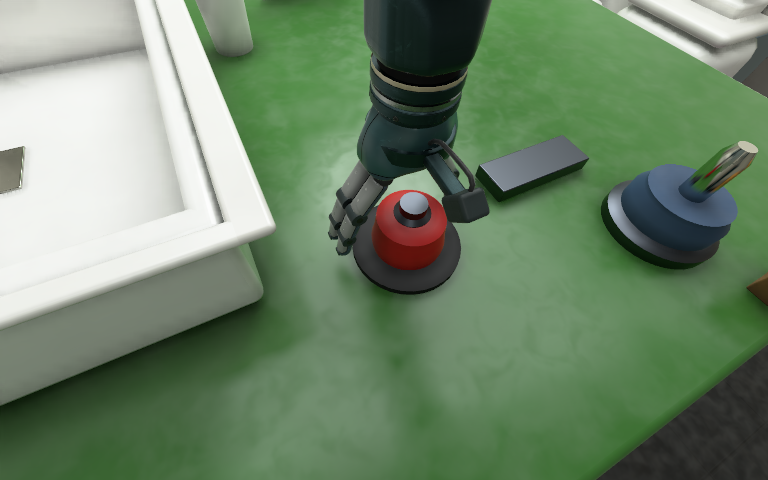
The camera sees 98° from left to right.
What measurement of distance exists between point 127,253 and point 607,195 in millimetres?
478

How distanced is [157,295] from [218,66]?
1.457 feet

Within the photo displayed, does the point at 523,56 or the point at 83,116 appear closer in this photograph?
the point at 83,116

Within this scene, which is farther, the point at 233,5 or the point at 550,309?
the point at 233,5

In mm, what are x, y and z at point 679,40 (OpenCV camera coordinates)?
(1141, -770, 1297)

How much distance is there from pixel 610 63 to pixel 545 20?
17.2 centimetres

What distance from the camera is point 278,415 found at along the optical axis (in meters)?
0.269

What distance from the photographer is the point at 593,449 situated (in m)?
0.267

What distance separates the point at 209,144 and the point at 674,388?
0.441 m

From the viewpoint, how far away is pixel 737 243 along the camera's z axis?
38.8 cm

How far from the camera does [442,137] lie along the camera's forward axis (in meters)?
0.227

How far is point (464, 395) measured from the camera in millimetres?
284

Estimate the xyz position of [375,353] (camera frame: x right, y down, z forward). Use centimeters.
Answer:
(-0.8, 10.1, 30.0)

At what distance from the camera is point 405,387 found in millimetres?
285

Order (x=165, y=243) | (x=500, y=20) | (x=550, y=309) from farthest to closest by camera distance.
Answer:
(x=500, y=20) > (x=550, y=309) > (x=165, y=243)

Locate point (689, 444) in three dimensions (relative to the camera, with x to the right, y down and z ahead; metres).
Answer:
(0.950, 0.636, 1.045)

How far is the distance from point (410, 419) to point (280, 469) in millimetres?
104

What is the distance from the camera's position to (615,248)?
1.233ft

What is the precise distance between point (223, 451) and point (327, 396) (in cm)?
8.4

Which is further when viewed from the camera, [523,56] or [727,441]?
[727,441]

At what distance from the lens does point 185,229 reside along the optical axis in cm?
22.0

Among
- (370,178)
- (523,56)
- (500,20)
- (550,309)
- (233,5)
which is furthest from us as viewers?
(500,20)

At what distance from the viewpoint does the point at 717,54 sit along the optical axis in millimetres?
1245
